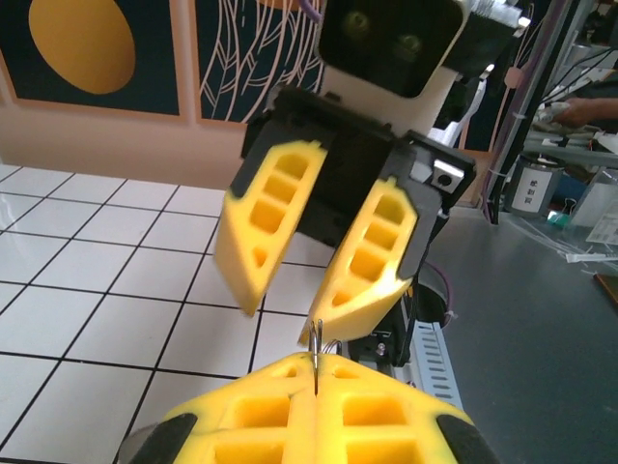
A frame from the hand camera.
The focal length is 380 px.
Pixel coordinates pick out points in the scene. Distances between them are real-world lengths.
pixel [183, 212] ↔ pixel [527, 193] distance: 62.8 centimetres
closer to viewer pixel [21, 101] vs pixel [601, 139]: pixel [21, 101]
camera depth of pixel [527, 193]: 71.2 centimetres
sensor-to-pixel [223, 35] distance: 63.7 centimetres
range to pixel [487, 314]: 52.0 centimetres
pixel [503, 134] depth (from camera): 68.7 centimetres
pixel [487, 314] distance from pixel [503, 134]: 35.2 centimetres
